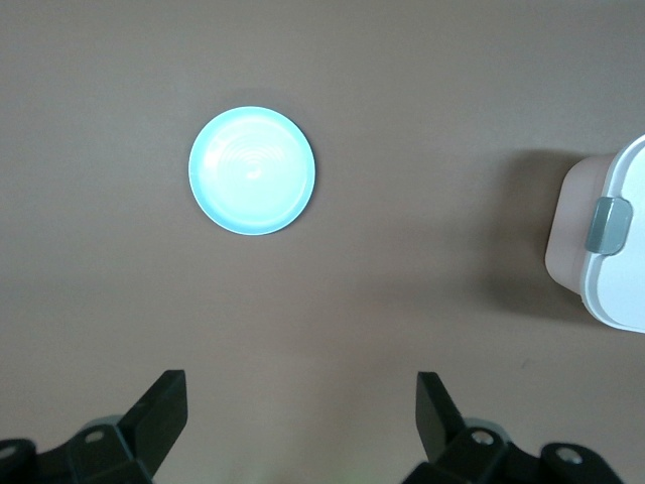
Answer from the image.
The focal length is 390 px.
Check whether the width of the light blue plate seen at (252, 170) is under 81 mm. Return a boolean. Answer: False
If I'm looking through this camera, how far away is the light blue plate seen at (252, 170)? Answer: 0.581 m.
